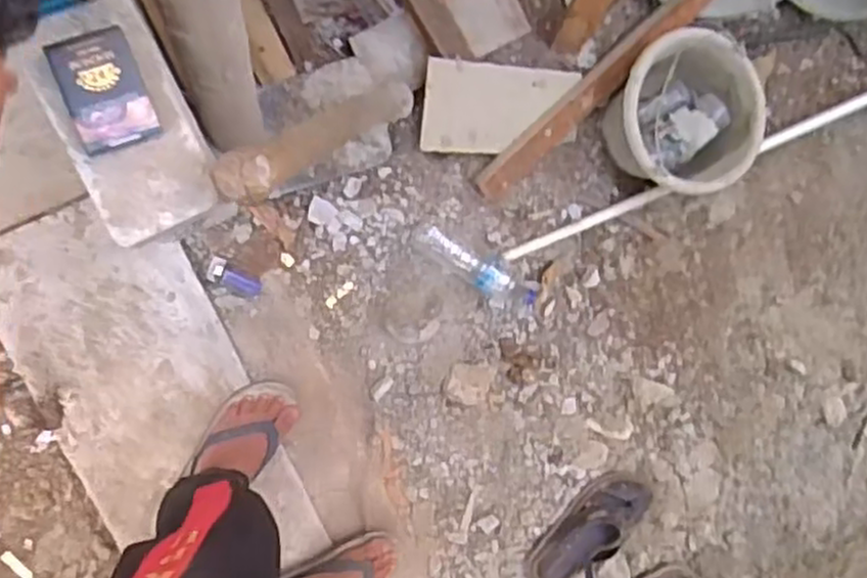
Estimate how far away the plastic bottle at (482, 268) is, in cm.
136.7
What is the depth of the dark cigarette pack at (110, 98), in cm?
62.5
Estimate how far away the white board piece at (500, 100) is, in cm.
133.1
